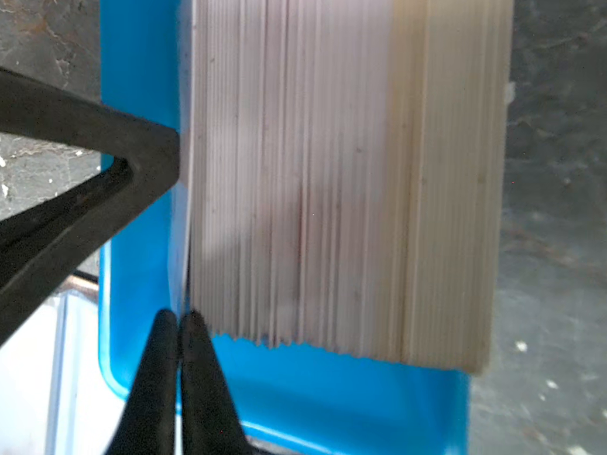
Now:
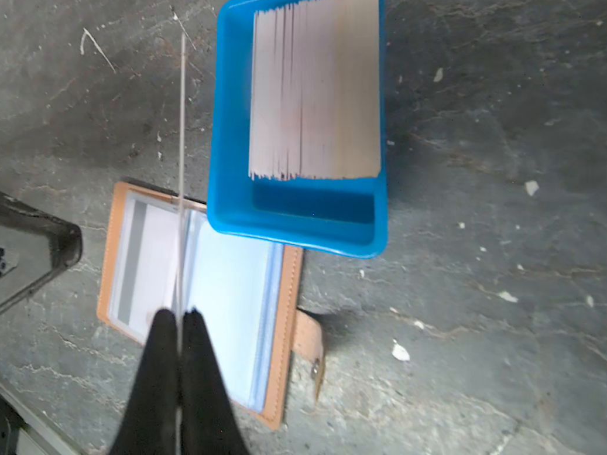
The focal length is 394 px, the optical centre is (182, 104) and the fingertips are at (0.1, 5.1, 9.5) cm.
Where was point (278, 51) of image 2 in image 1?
[255, 59]
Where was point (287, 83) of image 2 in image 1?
[274, 139]
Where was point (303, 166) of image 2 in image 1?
[305, 331]
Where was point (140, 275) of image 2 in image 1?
out of view
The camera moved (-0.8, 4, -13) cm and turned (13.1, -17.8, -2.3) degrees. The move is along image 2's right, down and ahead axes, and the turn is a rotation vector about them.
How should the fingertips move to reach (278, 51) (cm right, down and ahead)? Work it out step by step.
Same point in image 1: (255, 59)
Lens distortion: small
Without the rotation = (255, 59) rotated by (-13.1, 17.8, 2.3) degrees = (395, 156)
Disparity in x = 395 − 278 = 117 px
Pixels from centre = 395 − 182 = 213 px
Depth = (focal length × move right − pixels from centre × move ahead) / disparity = (394 × (-0.8) − 213 × (-13)) / 117 = (-315.2 − (-2769)) / 117 = 2453.8 / 117 = 21.0 cm
Right of the camera = (x − centre x) × depth / focal length = (278 − 182) × 21.0 / 394 = 5.1 cm
Down from the camera = (y − centre y) × depth / focal length = (51 − 104) × 21.0 / 394 = -2.8 cm
From the fingertips = (right, down, depth) − fingertips = (5.1, -2.8, 21.0) − (0.1, 5.1, 9.5) = (5.0, -7.9, 11.5) cm
If I closed now, would that point be between the fingertips? no
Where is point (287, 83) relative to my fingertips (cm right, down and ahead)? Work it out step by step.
Same point in image 1: (274, 139)
Lens distortion: small
Without the rotation = (274, 139) rotated by (-13.1, 17.8, 2.3) degrees = (424, 253)
Disparity in y = 253 − 83 = 170 px
Pixels from centre = 253 − 104 = 149 px
Depth = (focal length × move down − pixels from centre × move ahead) / disparity = (394 × 4 − 149 × (-13)) / 170 = (1576 − (-1937)) / 170 = 3513 / 170 = 20.7 cm
Right of the camera = (x − centre x) × depth / focal length = (287 − 182) × 20.7 / 394 = 5.5 cm
Down from the camera = (y − centre y) × depth / focal length = (83 − 104) × 20.7 / 394 = -1.1 cm
From the fingertips = (right, down, depth) − fingertips = (5.5, -1.1, 20.7) − (0.1, 5.1, 9.5) = (5.4, -6.2, 11.2) cm
If I closed now, would that point be between the fingertips? no
